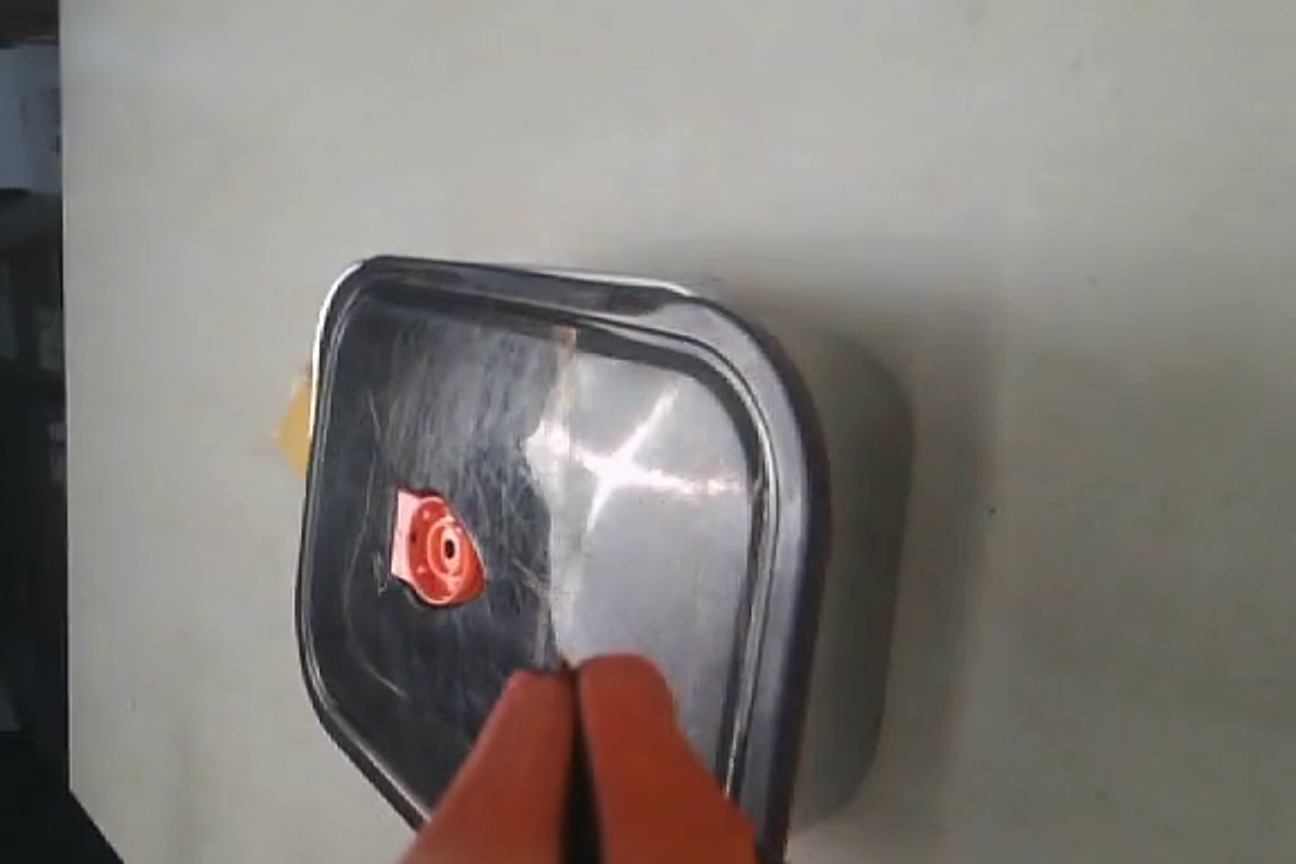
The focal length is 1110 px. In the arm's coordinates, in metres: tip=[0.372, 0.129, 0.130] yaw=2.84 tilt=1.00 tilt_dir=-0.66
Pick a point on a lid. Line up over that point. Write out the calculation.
Lid: at (534, 523)
Where the gripper would land: (1253, 617)
Error right in the image ≈ -0.135 m
Error up in the image ≈ 0.006 m
Image right, in the arm's axes = (cos(yaw), sin(yaw)) = (cos(2.84), sin(2.84)) = (-0.955, 0.297)
Image up, in the arm's axes = (-sin(yaw), cos(yaw)) = (-0.297, -0.955)
Move = error right × image right + error up × image up = -0.135 × (-0.955, 0.297) + 0.006 × (-0.297, -0.955) = (0.127, -0.046) m
Goal = tip + move = (0.372, 0.129) + (0.127, -0.046) = (0.499, 0.083) m
Length of the move = √(0.127² + (-0.046)²) = 0.135 m
Already lined up (within 0.02 m)? 0.135 ≥ 0.02, so no
